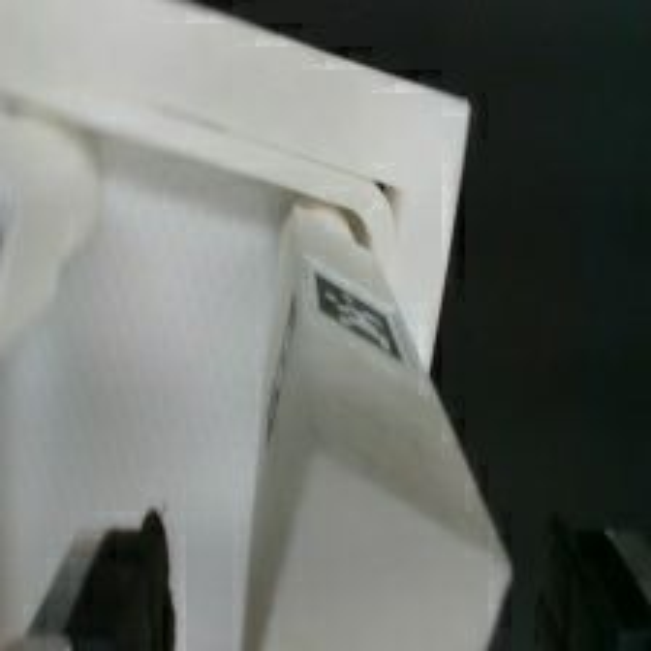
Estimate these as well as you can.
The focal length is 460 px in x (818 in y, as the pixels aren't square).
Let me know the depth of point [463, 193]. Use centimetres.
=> 19.7 centimetres from the camera.
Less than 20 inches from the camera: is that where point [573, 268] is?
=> Yep.
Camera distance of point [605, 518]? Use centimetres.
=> About 23.3 centimetres from the camera.
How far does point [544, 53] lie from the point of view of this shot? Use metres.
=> Around 0.190 metres.
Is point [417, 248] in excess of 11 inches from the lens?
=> Nope.
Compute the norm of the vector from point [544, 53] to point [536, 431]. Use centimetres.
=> About 9.7 centimetres.
